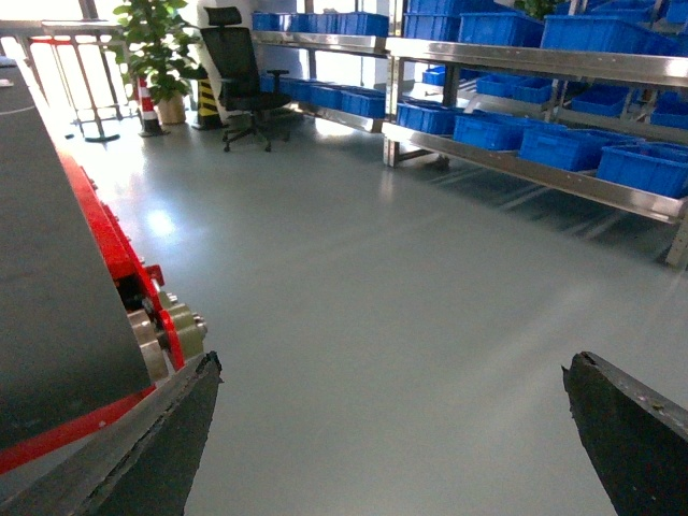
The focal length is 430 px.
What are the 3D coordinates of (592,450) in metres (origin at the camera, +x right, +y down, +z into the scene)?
(0.051, 0.039, 0.090)

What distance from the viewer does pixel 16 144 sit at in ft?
3.416

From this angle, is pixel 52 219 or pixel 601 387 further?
pixel 52 219

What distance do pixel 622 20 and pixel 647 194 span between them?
2.532 ft

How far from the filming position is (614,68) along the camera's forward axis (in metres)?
1.872

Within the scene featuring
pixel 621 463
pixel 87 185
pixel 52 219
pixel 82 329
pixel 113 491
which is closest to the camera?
pixel 113 491

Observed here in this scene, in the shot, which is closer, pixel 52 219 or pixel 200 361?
pixel 200 361

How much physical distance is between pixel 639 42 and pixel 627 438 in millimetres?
2686

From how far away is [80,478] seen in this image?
63 millimetres

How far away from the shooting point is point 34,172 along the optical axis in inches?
34.39

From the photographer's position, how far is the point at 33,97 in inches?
60.04

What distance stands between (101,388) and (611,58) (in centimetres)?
225.0

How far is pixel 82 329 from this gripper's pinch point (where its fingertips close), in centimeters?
46.2

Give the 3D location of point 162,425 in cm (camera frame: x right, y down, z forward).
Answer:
(-3.3, 2.8, 7.5)

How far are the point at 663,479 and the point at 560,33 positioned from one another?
8.180 ft

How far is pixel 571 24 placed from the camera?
201.4 cm

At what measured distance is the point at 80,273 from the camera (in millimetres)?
542

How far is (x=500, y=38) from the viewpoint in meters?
2.230

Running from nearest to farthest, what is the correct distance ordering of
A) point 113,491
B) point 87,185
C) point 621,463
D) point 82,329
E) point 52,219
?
point 113,491 < point 621,463 < point 82,329 < point 52,219 < point 87,185

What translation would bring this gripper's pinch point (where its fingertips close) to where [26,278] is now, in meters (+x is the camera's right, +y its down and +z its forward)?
(-0.411, -0.008, 0.432)

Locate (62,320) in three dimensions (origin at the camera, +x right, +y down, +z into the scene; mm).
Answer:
(-311, 58, 464)

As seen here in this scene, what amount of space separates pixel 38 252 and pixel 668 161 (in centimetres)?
225.4

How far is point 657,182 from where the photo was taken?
6.293ft

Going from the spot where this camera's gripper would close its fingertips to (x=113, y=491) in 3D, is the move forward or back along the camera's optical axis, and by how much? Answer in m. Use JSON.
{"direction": "back", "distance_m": 0.039}

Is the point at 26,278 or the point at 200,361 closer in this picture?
the point at 200,361

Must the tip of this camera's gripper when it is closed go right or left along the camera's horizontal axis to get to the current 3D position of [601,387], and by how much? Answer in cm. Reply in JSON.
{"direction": "right", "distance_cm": 4.2}
